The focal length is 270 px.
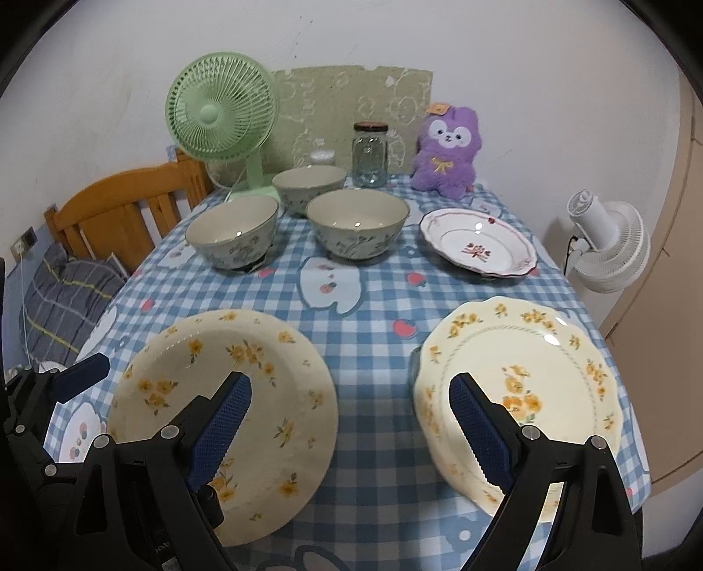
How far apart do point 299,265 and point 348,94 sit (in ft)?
1.443

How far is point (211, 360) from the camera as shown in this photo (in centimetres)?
22.5

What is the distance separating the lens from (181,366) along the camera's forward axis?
0.215 meters

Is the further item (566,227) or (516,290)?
(566,227)

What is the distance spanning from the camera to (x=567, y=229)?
0.651m

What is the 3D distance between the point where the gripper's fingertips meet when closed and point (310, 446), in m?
0.066

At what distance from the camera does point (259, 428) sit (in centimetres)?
18.6

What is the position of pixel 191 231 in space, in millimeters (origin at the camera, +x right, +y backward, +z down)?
(-204, -300, -92)

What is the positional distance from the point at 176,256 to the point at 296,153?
383mm

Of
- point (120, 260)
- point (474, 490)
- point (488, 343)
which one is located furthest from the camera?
point (120, 260)

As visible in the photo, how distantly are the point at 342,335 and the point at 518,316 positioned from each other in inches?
7.23

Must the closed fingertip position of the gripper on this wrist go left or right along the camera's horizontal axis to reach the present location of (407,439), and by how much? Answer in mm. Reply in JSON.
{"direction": "right", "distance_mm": 44}

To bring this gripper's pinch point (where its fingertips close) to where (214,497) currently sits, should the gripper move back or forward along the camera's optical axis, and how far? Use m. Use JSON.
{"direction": "back", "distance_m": 0.060}

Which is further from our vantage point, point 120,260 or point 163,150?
point 120,260

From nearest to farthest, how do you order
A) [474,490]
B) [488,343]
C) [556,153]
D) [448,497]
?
[474,490] < [448,497] < [488,343] < [556,153]

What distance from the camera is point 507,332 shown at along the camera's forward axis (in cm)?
24.0

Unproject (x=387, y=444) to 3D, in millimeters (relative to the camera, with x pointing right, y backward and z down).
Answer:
(29, -185, 109)

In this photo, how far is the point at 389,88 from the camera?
458 millimetres

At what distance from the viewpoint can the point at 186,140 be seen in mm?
353

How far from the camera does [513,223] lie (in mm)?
433

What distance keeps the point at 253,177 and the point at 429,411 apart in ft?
1.781

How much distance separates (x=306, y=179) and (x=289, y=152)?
0.638 ft

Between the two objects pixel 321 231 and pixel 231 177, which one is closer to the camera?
pixel 321 231

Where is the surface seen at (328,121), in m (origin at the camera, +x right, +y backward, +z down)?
(-0.047, -0.521, -0.416)

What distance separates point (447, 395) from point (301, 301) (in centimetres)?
18.2

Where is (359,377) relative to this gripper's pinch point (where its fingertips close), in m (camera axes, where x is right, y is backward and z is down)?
(0.008, -0.100, 0.029)

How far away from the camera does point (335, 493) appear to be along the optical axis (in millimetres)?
157
